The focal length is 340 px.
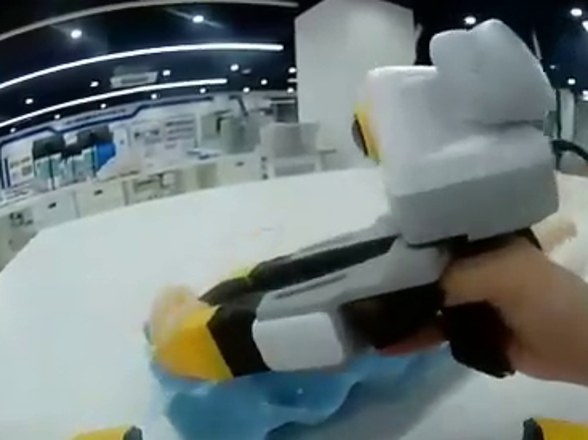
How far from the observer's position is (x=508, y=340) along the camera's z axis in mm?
113

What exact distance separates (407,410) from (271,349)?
11.1cm

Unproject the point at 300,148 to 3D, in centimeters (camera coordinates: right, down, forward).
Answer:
(5.4, -70.0, 325.2)

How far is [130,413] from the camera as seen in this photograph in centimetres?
17.8

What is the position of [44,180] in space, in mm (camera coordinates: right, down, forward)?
(-4069, -815, 4420)

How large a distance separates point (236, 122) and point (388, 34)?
6.601 ft

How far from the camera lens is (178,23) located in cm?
395.5

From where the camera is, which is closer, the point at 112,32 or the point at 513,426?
the point at 513,426

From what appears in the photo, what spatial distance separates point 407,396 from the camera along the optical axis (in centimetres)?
17.9

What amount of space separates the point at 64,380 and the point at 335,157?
3.57 metres

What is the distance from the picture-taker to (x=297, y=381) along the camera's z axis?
0.523 ft

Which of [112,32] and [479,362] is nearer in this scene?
[479,362]

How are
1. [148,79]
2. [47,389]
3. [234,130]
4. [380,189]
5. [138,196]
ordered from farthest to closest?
1. [148,79]
2. [234,130]
3. [138,196]
4. [380,189]
5. [47,389]

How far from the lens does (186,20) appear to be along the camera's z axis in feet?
12.88

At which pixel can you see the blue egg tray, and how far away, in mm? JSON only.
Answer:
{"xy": [265, 407], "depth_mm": 148}

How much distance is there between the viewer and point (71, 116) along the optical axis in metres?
4.92

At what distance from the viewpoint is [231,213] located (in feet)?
2.34

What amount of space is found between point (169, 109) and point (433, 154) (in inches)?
245.84
